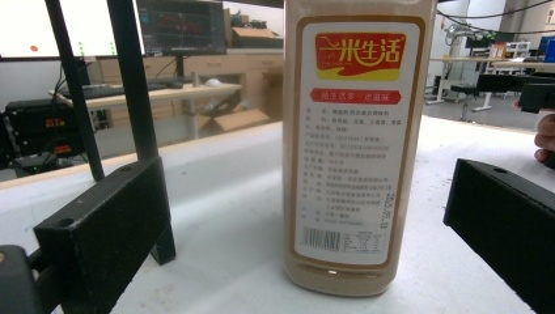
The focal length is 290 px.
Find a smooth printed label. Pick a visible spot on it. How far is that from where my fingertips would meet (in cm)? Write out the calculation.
Where the fingertips would meet: at (301, 176), depth ≈ 11.4 cm
Smooth printed label: at (356, 140), depth ≈ 13.9 cm
Forward = object depth - fingertip depth = 13.9 - 11.4 = 2.5 cm
Right of the fingertips ≈ 2.9 cm
Down from the fingertips ≈ -1.6 cm
Distance = √(forward² + right² + down²) = √(2.5² + 2.9² + (-1.6)²) = 4.1 cm
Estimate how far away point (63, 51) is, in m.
0.281
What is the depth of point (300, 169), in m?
0.151
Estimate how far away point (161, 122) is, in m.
1.741
